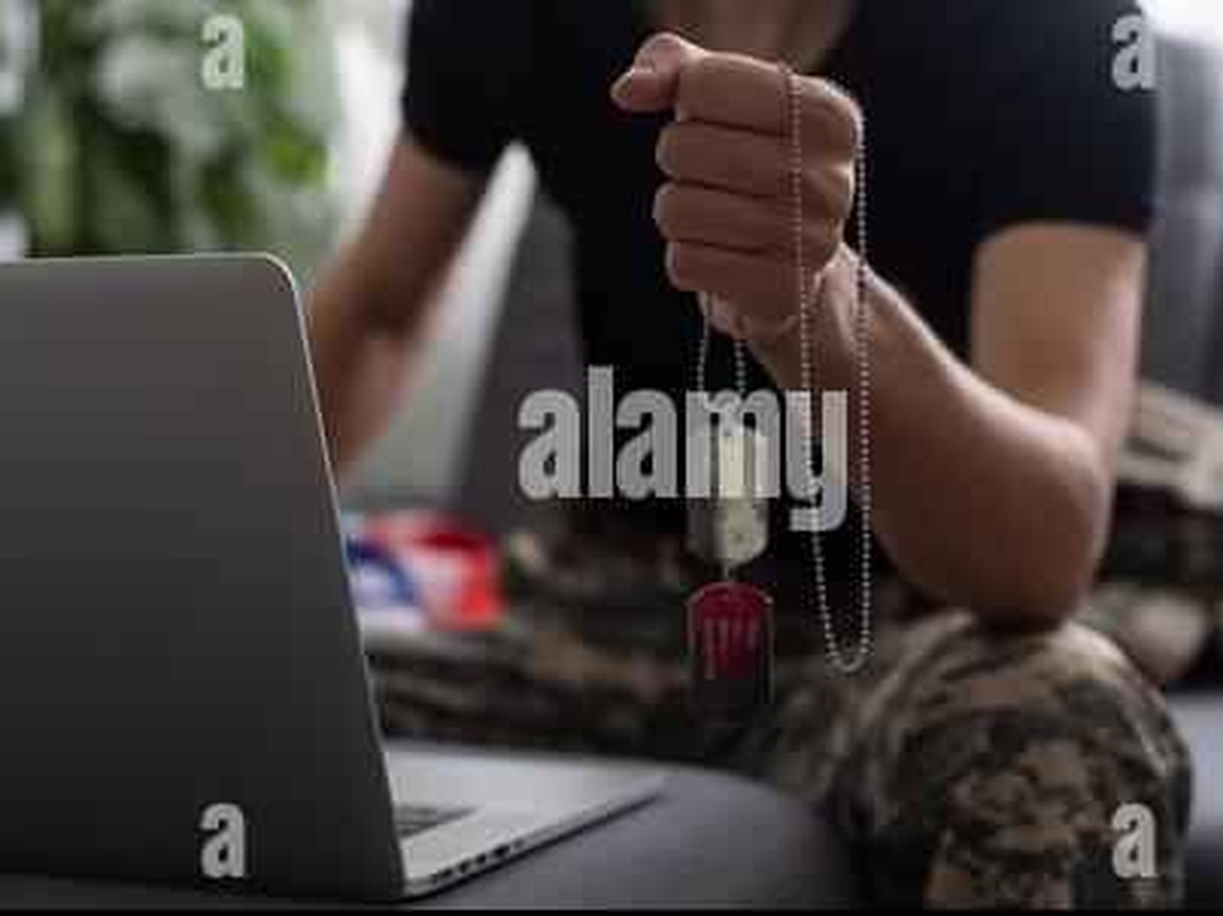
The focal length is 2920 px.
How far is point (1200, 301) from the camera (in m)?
1.895
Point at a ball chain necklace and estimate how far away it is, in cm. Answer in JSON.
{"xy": [745, 483], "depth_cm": 104.3}
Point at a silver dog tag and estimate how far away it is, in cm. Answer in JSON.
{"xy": [726, 492], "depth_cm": 104.8}
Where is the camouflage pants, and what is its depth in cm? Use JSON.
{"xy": [854, 750], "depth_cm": 135.1}
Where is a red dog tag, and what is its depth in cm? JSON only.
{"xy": [732, 650], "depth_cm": 104.9}
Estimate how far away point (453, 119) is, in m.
1.641
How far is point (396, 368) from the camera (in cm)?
172.0
